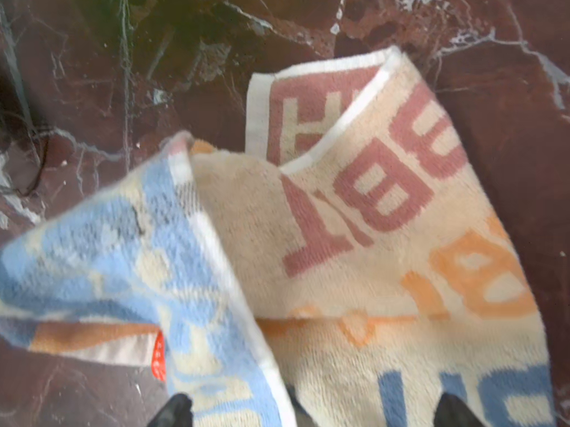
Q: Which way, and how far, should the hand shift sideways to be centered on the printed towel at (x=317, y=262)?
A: The lateral move that lines the hand up with the printed towel is 0.5 cm to the right.
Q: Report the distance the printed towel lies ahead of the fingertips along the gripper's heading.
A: Counting only the direction the gripper points, the printed towel is ahead of the jaw tips by 6.9 cm.
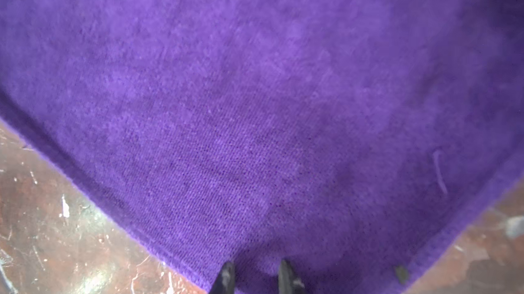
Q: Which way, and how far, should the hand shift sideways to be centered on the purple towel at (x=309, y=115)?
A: The lateral move that lines the hand up with the purple towel is 2.3 cm to the right.
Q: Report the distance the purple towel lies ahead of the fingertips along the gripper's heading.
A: Counting only the direction the gripper points, the purple towel is ahead of the jaw tips by 1.6 cm.
